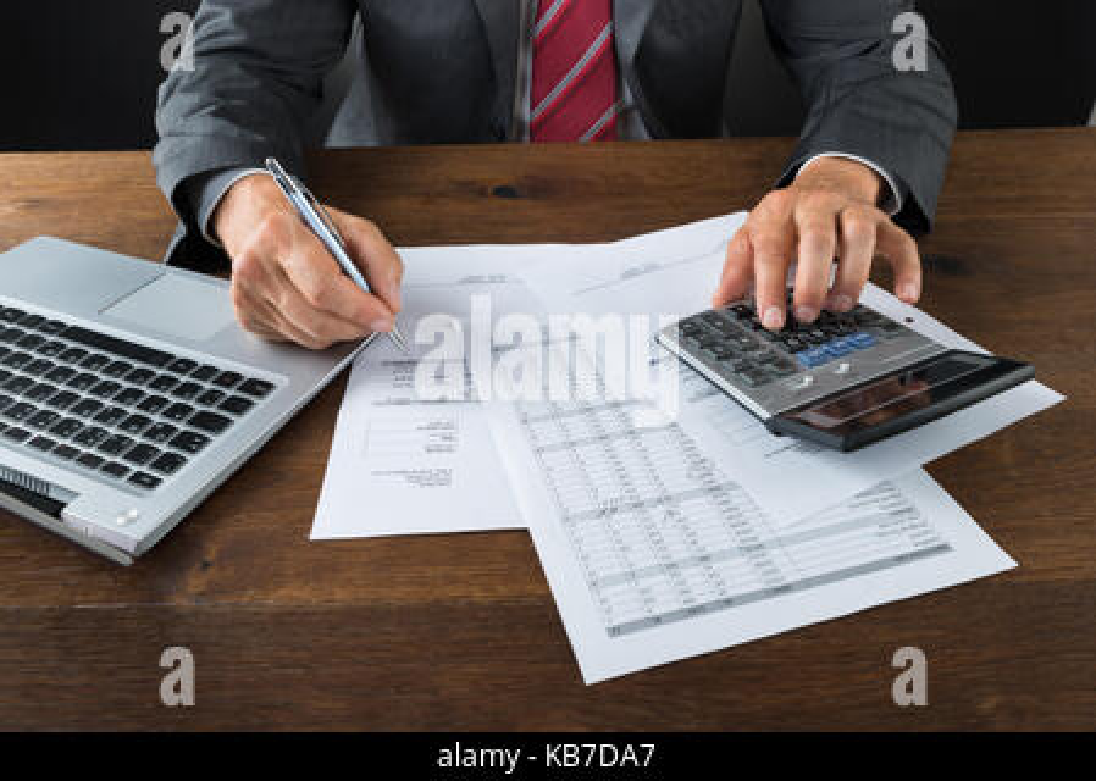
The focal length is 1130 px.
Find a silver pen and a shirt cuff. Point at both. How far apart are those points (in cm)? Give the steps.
Silver pen: pixel (325, 233), depth ~ 59.6 cm
Shirt cuff: pixel (889, 181), depth ~ 72.3 cm
Gap in the image plane ~ 33.8 cm
Depth gap = 72.3 - 59.6 = 12.7 cm
Straight-line distance = sqrt(gap in the image plane**2 + depth gap**2) = sqrt(33.8**2 + 12.7**2) = 36.1 cm
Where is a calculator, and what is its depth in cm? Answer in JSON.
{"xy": [838, 372], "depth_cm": 55.3}
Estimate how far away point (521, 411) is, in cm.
57.3
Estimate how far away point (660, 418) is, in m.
0.56
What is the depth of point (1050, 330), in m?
0.62
